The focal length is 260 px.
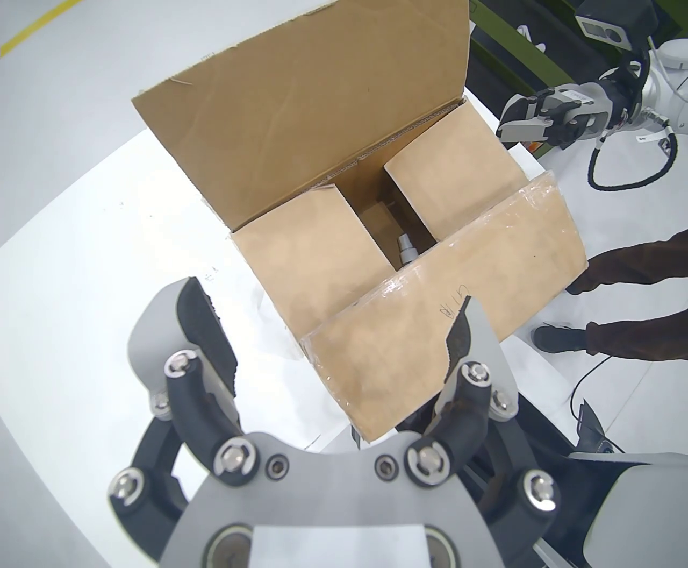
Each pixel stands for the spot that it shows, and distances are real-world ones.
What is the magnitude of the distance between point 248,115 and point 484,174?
0.846ft

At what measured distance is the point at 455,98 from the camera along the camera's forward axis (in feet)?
0.914

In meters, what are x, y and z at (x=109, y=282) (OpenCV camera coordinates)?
(-0.340, -0.008, 0.374)

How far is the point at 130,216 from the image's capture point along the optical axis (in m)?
0.400

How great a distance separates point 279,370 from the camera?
377 mm

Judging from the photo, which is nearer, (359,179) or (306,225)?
(306,225)

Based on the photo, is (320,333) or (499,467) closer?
(499,467)

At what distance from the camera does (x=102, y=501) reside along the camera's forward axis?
0.343 m

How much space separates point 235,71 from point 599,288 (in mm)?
1572

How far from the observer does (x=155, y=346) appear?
80 millimetres

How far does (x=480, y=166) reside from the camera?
289 millimetres

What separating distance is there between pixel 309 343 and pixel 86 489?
0.447m

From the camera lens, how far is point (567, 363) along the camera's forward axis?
1031 millimetres

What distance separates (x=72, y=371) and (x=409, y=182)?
0.546m

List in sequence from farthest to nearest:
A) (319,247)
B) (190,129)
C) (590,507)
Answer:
(590,507) > (319,247) > (190,129)

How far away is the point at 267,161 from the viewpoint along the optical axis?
0.739ft

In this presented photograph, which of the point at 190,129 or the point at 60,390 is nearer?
the point at 190,129

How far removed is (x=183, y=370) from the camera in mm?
75

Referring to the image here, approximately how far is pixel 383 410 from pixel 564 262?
0.819 feet

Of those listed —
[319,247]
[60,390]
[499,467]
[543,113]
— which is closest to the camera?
[499,467]

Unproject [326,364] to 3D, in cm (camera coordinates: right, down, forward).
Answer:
(-0.7, 6.9, 22.9)

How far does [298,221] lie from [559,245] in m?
0.278

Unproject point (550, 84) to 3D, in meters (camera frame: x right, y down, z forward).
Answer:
(0.681, -0.637, 0.736)
